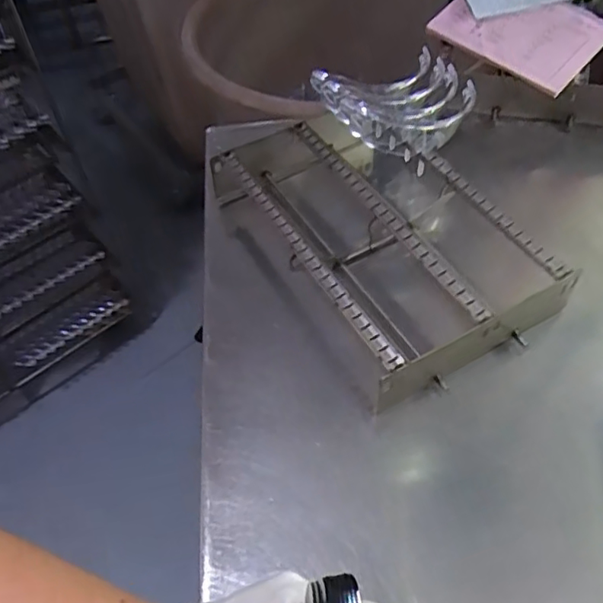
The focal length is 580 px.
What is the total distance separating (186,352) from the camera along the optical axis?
4.920 feet

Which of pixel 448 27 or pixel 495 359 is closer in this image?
pixel 495 359

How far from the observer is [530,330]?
541 millimetres

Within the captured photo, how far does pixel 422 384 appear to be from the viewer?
1.614 feet

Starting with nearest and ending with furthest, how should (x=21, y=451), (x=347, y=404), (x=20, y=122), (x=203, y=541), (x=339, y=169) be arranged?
(x=203, y=541) → (x=347, y=404) → (x=339, y=169) → (x=20, y=122) → (x=21, y=451)

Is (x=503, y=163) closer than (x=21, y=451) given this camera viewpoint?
Yes

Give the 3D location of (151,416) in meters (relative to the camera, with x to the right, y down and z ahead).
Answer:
(-0.399, 0.307, 1.523)

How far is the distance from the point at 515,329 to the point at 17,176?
39.59 inches

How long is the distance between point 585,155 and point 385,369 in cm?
43.8

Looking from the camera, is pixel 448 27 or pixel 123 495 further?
pixel 123 495

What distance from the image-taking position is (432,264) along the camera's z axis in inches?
20.21

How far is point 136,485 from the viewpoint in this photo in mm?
1510

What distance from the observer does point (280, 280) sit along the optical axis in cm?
56.5

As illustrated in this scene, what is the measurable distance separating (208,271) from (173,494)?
112.1 cm

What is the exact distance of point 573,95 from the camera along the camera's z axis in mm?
671

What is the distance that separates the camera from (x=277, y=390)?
51.6cm

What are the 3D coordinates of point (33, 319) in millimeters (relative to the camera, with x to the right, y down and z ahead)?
(-623, 42, 1336)

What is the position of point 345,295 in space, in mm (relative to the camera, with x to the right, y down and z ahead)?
(37, -5, 491)

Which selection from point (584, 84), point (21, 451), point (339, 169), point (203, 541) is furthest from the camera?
point (21, 451)

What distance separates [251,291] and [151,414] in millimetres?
1054

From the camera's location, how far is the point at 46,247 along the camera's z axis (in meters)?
1.24

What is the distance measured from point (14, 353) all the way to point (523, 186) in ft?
3.63

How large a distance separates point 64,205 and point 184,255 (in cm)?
53.3
